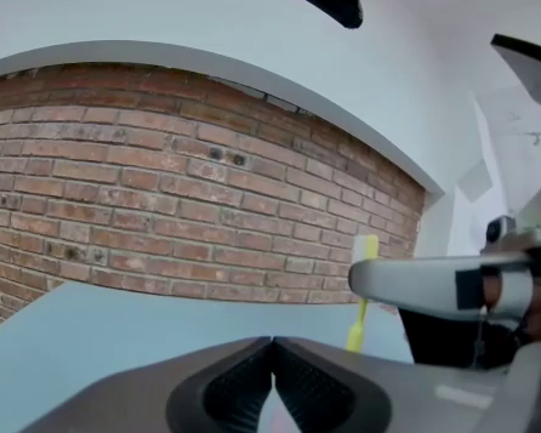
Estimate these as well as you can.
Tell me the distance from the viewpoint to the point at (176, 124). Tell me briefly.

The point at (176, 124) lies at roughly 0.467 meters from the camera.

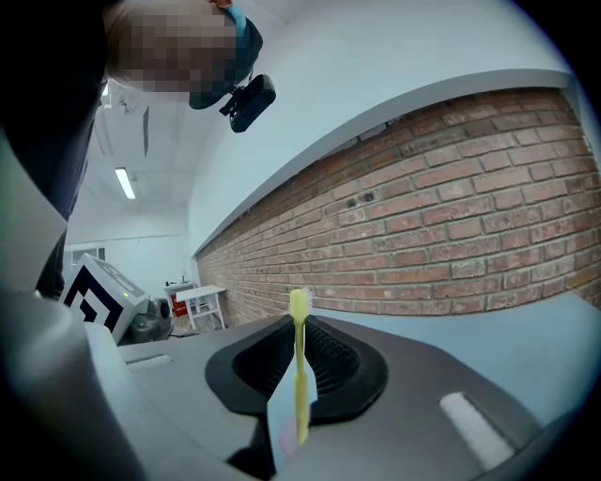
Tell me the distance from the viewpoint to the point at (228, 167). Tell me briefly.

The point at (228, 167) lies at roughly 0.961 meters from the camera.

